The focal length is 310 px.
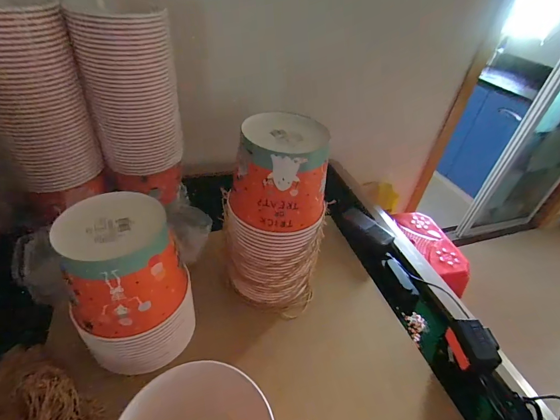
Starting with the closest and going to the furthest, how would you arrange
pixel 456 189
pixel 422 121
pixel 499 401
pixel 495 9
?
pixel 499 401
pixel 495 9
pixel 422 121
pixel 456 189

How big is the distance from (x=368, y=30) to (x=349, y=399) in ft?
4.046

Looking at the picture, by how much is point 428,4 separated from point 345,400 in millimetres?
1162

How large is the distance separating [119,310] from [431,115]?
1228 millimetres

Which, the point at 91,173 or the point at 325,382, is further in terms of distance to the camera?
the point at 91,173

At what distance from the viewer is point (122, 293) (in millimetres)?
372

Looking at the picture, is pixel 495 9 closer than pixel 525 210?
Yes

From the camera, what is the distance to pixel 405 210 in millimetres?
1439

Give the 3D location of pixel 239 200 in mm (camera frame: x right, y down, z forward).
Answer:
(-63, -15, 483)

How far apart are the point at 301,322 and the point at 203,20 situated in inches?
49.45

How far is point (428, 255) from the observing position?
995 millimetres

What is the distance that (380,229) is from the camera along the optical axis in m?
0.750

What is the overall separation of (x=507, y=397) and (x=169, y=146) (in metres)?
0.743

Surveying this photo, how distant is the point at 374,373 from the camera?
0.547 metres

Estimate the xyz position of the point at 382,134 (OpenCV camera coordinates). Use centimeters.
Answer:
(44.0, -32.4, 135.5)

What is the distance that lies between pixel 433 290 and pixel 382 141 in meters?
0.870

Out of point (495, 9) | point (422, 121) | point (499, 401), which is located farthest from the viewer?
point (422, 121)

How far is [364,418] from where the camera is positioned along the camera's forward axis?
1.676 feet

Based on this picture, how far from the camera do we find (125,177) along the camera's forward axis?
0.669 m

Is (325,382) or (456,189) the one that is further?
(456,189)

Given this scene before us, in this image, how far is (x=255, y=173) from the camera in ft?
1.442

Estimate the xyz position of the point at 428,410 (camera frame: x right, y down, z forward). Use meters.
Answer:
(0.233, 0.314, 0.493)

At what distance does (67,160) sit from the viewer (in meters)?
0.583
